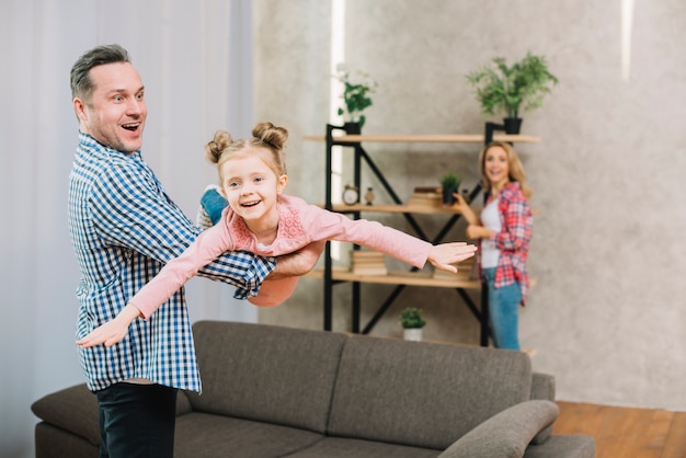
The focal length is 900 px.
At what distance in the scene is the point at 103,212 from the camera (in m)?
1.92

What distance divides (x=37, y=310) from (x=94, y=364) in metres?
2.21

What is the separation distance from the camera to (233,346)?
393 centimetres

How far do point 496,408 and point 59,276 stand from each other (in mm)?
2076

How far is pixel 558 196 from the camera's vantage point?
18.1 feet

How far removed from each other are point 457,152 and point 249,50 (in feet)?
4.80

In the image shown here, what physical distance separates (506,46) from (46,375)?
3313 mm

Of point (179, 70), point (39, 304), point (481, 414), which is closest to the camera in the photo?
point (481, 414)

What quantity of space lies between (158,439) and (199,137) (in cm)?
313

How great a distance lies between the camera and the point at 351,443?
3.48 m

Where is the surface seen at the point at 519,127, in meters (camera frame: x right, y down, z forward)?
(1.02, -0.58, 5.20)

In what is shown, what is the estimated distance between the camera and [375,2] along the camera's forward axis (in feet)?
19.5

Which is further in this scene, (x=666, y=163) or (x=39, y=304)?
(x=666, y=163)

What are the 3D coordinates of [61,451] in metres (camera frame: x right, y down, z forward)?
(-1.12, 0.89, 3.61)

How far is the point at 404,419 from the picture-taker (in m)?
3.46

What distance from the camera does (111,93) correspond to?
76.7 inches

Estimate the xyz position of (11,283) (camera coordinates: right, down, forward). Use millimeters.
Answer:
(-1441, 236, 3918)

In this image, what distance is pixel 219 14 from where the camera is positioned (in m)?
5.27

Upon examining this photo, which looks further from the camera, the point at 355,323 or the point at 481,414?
the point at 355,323

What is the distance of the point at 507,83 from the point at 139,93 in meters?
3.54

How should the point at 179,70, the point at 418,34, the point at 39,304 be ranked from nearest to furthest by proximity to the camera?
1. the point at 39,304
2. the point at 179,70
3. the point at 418,34

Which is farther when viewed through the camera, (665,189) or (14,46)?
(665,189)

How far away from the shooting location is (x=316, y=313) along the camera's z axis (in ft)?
20.7
